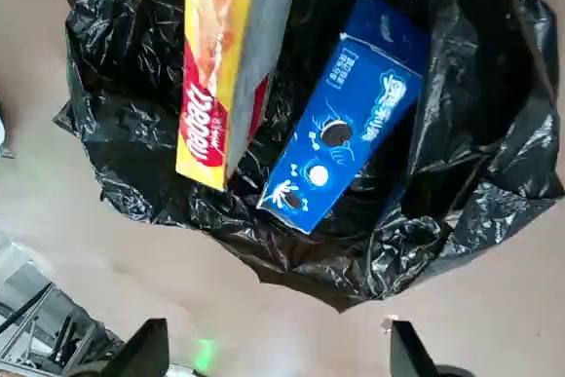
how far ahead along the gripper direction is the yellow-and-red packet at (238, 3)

Approx. 1.3 centimeters.

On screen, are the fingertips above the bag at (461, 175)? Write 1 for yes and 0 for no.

0.

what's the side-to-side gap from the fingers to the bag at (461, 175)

Around 9.8 centimeters to the right.

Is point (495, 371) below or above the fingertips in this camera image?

Point (495, 371) appears below the fingertips in the camera image.

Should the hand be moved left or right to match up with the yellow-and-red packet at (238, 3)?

My answer: left.

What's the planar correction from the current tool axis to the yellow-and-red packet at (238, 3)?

Shift 1.8 centimeters to the left and 13.1 centimeters up.

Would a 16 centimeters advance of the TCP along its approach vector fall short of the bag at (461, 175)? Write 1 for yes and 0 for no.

0

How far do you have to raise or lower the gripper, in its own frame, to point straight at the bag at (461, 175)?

The TCP, moving up or down in gripper coordinates to center on the bag at (461, 175), needs to go 5.8 centimeters up.

